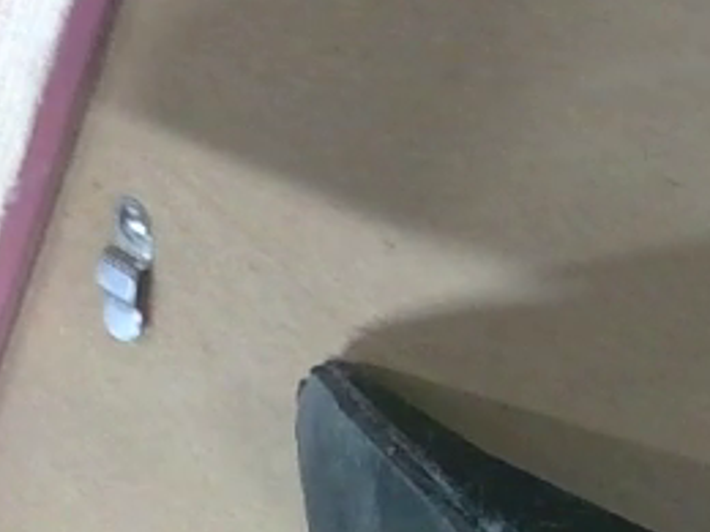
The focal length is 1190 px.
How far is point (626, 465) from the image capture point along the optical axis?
0.14 m

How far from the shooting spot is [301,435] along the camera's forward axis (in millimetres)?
149

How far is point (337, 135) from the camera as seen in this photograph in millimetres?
143

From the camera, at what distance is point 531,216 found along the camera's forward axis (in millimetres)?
131

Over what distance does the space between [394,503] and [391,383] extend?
1.71 inches

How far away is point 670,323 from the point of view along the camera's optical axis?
0.13m

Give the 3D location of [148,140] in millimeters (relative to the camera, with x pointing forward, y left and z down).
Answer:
(162, 29, -17)

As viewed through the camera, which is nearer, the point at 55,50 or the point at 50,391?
the point at 55,50

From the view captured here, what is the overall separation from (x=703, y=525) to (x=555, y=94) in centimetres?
4.7

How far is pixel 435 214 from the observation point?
0.453ft

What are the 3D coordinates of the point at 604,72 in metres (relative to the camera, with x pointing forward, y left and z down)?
(0.120, -0.023, -0.018)

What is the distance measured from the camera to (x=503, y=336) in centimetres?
13.9

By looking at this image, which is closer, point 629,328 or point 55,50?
point 629,328

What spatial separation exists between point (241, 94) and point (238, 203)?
0.049ft

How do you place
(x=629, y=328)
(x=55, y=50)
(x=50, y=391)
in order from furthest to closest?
(x=50, y=391), (x=55, y=50), (x=629, y=328)

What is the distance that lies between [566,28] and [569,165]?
0.046 feet

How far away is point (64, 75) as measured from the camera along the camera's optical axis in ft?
0.52

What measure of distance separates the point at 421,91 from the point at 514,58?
12 millimetres

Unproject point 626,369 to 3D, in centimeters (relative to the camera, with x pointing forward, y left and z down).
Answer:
(13.1, -2.7, 1.0)

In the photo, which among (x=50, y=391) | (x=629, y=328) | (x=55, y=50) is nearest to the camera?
(x=629, y=328)

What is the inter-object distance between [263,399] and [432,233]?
0.136ft

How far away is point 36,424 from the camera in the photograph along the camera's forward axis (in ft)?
0.68
